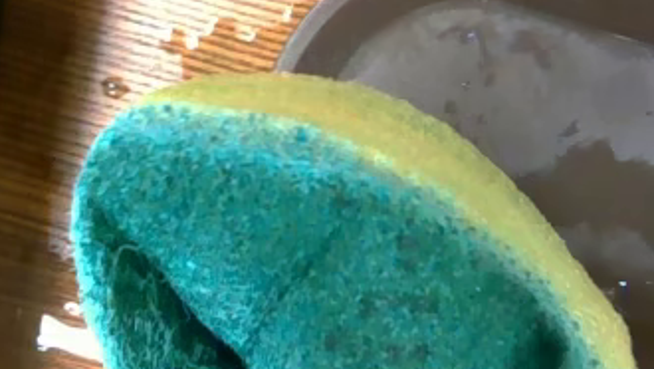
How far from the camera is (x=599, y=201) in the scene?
0.519 feet

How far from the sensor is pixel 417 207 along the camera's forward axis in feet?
0.22

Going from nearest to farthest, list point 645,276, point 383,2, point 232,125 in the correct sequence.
1. point 232,125
2. point 383,2
3. point 645,276

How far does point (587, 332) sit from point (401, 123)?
0.103ft

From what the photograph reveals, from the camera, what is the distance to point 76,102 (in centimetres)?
15.7

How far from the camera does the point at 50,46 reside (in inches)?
6.05

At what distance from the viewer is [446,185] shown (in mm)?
69

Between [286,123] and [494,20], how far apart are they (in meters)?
0.10

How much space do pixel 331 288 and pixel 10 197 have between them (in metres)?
0.13

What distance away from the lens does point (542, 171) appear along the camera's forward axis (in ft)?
0.51

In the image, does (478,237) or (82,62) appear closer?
(478,237)

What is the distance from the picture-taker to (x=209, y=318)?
0.246 feet

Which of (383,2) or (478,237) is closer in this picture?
(478,237)

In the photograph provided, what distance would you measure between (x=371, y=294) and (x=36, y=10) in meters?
0.12

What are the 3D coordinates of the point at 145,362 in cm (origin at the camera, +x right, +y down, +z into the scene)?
(-2.2, 2.1, 7.5)

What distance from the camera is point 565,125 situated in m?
0.15

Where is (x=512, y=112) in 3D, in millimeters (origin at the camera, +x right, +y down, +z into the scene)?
(43, -17, 153)

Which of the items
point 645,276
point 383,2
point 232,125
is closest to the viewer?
point 232,125

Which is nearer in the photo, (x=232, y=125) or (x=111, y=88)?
(x=232, y=125)

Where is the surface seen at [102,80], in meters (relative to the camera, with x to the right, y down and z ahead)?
(-0.055, -0.025, 0.156)

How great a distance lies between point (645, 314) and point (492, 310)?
11.7 cm

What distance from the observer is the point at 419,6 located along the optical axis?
146 mm

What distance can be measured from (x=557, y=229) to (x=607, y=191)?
14mm
